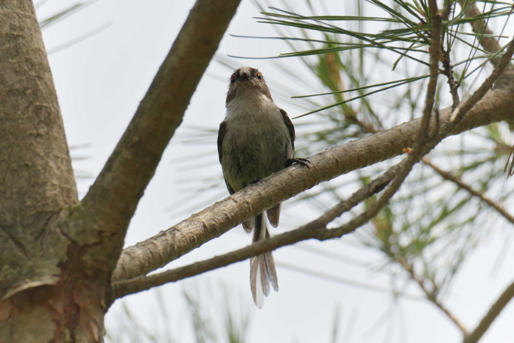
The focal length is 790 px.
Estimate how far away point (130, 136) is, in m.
0.216
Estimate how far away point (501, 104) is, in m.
0.296
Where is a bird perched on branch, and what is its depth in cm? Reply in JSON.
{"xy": [255, 159], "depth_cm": 40.1}
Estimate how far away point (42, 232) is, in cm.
22.1
